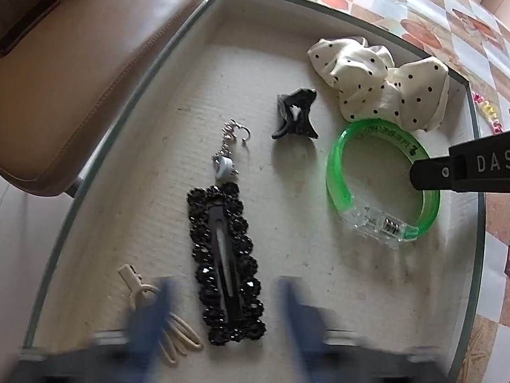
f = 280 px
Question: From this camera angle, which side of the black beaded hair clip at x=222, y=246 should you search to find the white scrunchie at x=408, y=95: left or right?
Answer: Right.

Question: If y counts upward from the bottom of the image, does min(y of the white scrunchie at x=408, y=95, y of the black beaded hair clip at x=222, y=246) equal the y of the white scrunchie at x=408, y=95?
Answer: No.

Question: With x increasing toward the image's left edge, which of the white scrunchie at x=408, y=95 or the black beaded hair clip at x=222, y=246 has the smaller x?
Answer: The white scrunchie.

